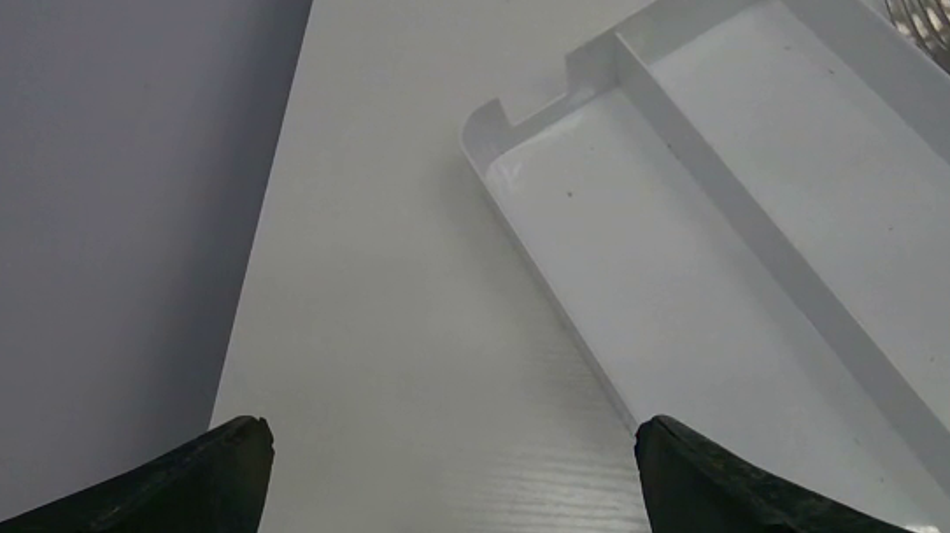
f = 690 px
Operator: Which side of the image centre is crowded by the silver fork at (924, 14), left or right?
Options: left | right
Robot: right
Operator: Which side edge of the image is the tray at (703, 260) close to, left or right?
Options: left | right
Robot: right
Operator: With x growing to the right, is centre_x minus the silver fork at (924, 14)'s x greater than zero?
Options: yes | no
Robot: no
